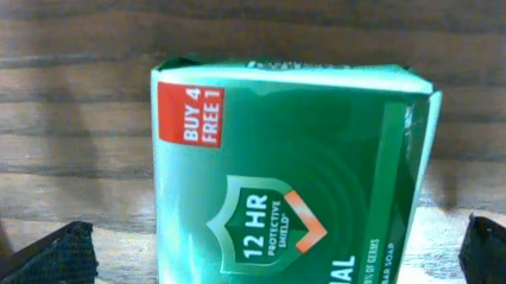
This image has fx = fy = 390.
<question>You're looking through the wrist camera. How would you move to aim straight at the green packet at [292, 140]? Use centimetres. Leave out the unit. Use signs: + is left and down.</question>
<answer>-0.5, -3.5</answer>
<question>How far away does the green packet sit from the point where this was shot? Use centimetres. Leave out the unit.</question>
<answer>7.1</answer>
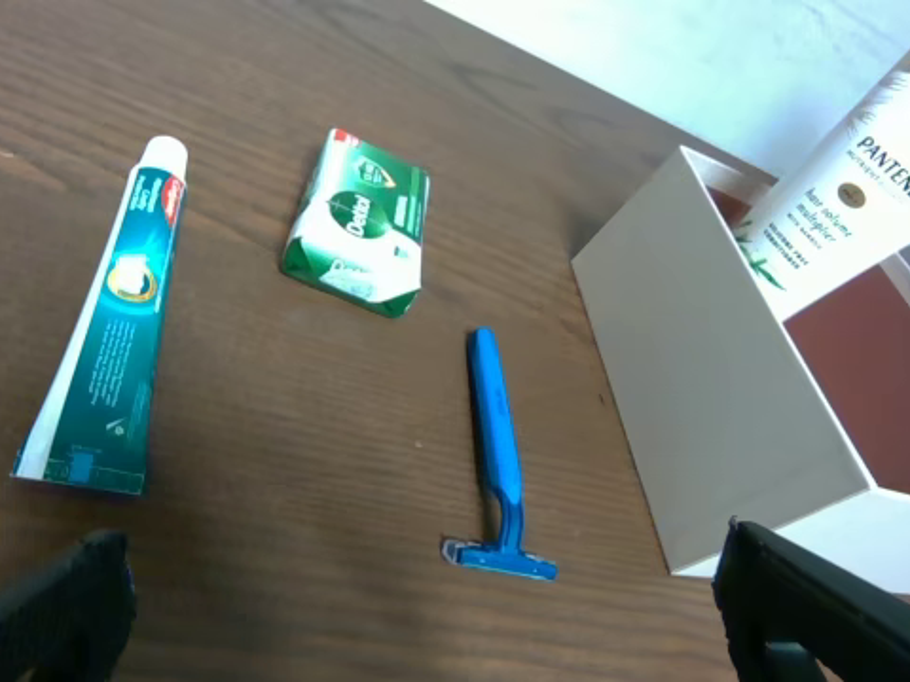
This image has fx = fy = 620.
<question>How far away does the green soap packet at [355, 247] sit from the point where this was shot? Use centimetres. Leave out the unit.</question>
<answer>25.4</answer>
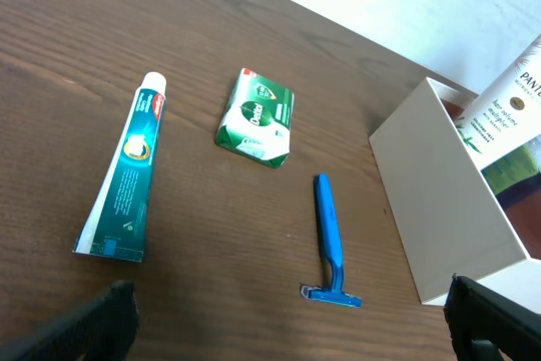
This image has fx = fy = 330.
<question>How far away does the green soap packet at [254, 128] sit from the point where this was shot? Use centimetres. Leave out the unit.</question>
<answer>25.5</answer>
